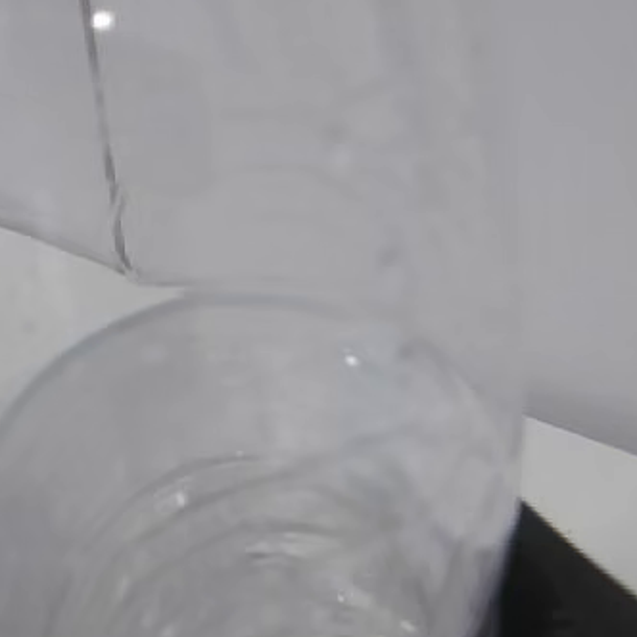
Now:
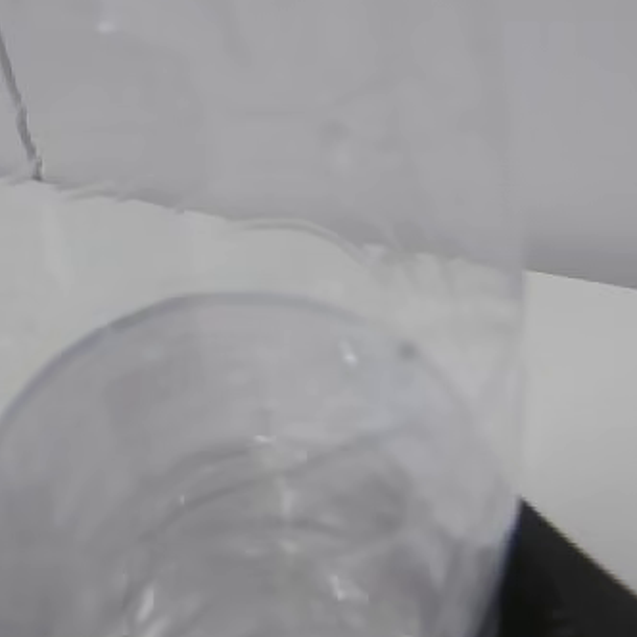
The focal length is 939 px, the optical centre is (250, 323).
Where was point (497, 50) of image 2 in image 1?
[570, 242]
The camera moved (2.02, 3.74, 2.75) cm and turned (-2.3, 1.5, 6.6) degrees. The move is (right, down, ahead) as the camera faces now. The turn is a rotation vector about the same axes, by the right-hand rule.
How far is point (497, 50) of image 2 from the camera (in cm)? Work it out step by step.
Same point in image 1: (570, 242)
Lens distortion: small
Without the rotation = (570, 242) rotated by (2.3, -1.5, -6.6) degrees = (531, 170)
Parallax in y = 170 - 50 = 120 px
Pixels from centre = 170 - 323 = -153 px
Depth = (focal length * move down - pixels from centre * move ahead) / parallax = (939 * 3.74 - (-153) * 2.75) / 120 = (3511.86 - (-420.75)) / 120 = 3932.61 / 120 = 32.8 cm
